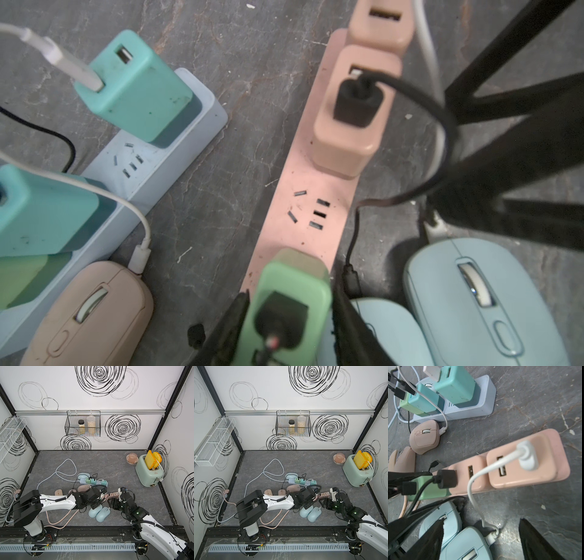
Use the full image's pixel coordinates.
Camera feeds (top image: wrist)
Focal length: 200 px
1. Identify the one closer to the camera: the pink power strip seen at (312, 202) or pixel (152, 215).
The pink power strip seen at (312, 202)
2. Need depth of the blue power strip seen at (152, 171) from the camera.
139 millimeters
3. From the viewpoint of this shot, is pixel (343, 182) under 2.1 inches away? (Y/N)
N
